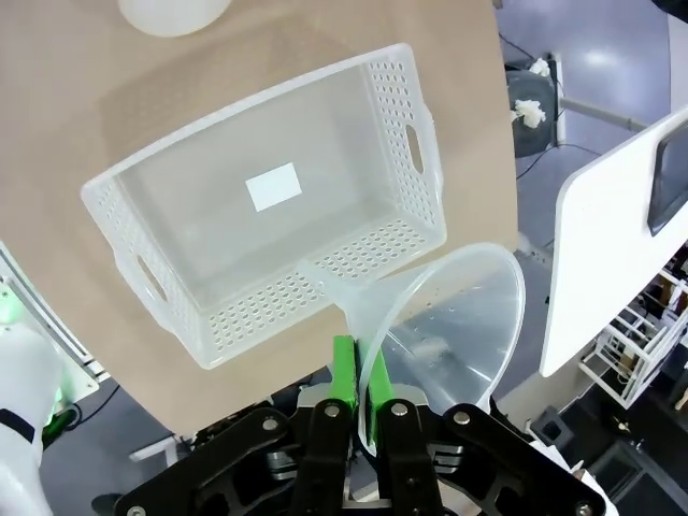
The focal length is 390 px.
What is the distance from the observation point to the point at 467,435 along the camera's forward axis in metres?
0.093

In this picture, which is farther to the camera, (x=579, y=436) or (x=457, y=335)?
(x=579, y=436)

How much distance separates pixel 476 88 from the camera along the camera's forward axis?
423mm

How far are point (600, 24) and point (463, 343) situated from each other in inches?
94.87

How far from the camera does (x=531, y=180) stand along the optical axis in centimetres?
188.1

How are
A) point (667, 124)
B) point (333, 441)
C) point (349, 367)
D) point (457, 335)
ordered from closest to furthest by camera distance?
point (333, 441), point (349, 367), point (457, 335), point (667, 124)

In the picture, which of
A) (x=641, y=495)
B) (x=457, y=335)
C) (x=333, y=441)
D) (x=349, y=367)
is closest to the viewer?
(x=333, y=441)

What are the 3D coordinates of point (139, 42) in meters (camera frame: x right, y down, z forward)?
(-0.178, -0.190, 0.261)

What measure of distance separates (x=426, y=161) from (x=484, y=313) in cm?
22.2

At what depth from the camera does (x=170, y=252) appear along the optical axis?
364 millimetres

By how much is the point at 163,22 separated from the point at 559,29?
1.978 meters

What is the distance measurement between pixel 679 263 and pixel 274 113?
3.603 meters

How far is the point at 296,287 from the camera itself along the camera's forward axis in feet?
1.369

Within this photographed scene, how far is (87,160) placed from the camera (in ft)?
0.945

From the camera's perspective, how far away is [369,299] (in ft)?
0.508

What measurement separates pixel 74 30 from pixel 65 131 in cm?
9.2

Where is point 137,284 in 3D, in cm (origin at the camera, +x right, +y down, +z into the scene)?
(-17.2, 1.6, 28.7)

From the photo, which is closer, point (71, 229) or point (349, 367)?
point (349, 367)

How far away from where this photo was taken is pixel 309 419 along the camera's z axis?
102 mm

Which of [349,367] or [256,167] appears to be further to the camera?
[256,167]

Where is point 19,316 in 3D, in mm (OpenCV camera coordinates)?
(-465, 74, 409)

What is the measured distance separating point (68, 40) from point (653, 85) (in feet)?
10.591

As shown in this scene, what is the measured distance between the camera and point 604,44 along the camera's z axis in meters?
1.631
